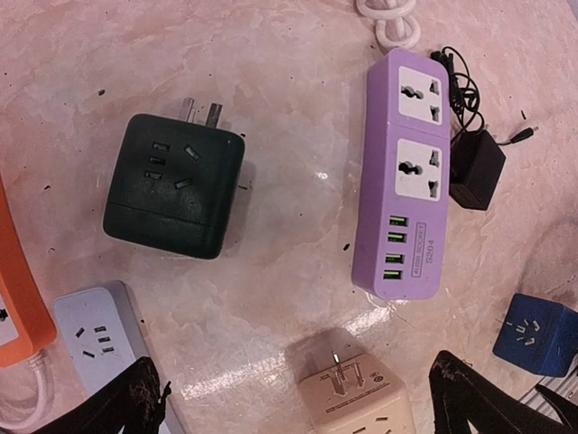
(1) In the frame, is the black cube adapter @ (173,185) right or left of the jaws?
Solution: left
(2) Looking at this image, if the gripper moves 6 inches forward, will the fingertips travel beyond the black cube adapter @ (173,185)? (Y/N)
Solution: Y
(3) Horizontally in the image, is the black cube adapter @ (173,185) on the left or the right of the purple power strip?
Solution: left
(4) Seen from the wrist camera, is moving the beige cube adapter @ (356,397) toward the black cube adapter @ (173,185) a move to the right or to the left?
Solution: left
(5) Considering only the vertical axis of the image, is the purple power strip down or up from the beige cube adapter @ (356,397)?
Solution: up
(6) fingertips past the purple power strip after moving the gripper 6 inches forward? (Y/N)
Solution: Y
